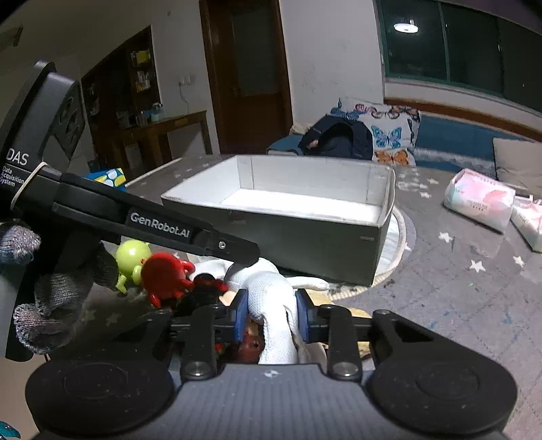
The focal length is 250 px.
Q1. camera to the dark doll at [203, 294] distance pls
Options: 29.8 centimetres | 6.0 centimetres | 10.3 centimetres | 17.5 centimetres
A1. 17.5 centimetres

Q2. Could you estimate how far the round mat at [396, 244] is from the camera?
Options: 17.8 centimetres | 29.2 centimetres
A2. 29.2 centimetres

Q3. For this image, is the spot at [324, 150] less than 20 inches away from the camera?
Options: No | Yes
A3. No

